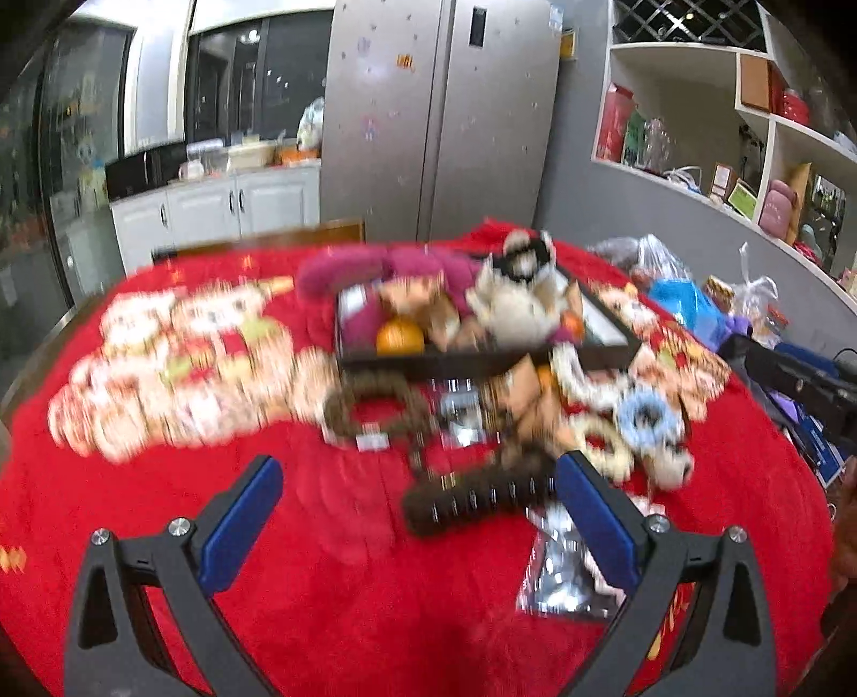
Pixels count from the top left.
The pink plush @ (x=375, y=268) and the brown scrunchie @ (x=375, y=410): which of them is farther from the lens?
The pink plush.
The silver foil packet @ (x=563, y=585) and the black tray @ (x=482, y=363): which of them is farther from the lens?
The black tray.
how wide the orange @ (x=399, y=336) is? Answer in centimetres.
About 3.9 cm.
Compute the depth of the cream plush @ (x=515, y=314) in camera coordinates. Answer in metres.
About 0.262 m.
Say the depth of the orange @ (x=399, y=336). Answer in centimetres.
About 26.6 cm.
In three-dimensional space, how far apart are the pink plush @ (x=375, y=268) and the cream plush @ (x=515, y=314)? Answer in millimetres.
About 137 mm.
